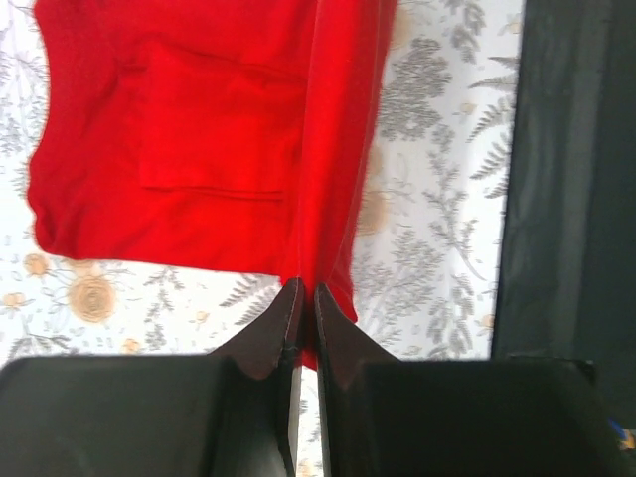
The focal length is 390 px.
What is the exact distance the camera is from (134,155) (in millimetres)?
312

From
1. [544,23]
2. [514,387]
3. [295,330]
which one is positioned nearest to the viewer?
[514,387]

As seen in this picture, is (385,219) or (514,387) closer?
(514,387)

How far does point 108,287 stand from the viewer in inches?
12.79

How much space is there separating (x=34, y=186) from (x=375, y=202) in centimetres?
28.1

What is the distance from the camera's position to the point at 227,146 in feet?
1.02

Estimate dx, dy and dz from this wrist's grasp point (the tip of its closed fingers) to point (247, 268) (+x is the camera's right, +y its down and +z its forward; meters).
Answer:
(-0.049, 0.004, 0.170)

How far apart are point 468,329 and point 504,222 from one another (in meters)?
0.09

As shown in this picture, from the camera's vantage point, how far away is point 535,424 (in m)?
0.03

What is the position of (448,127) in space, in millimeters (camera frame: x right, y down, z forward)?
(111, -92, 311)

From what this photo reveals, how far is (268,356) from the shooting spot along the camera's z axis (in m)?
0.08

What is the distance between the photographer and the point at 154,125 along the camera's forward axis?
310mm

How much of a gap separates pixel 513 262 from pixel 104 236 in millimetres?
336

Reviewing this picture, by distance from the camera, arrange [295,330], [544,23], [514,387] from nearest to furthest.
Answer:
1. [514,387]
2. [295,330]
3. [544,23]

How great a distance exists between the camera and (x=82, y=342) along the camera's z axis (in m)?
0.33

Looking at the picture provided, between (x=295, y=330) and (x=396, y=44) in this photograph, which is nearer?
(x=295, y=330)

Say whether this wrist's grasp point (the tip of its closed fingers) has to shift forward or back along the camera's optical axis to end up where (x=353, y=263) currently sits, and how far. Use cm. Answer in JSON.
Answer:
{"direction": "forward", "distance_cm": 17.0}

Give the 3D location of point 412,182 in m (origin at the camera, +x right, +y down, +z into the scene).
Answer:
(0.083, -0.048, 0.314)

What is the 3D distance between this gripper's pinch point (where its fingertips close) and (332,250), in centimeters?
1.9

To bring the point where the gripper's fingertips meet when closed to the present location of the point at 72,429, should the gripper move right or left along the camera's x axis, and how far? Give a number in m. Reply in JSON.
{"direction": "left", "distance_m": 0.017}

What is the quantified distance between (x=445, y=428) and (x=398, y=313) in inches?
11.85

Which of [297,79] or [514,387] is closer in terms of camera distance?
[514,387]

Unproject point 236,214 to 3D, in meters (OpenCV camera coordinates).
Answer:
(-0.060, -0.023, 0.316)

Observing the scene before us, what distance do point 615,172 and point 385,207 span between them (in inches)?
7.39

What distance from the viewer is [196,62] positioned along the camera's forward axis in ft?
1.01

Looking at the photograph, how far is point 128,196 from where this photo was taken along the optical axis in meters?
0.32

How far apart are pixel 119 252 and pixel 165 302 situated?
55 millimetres
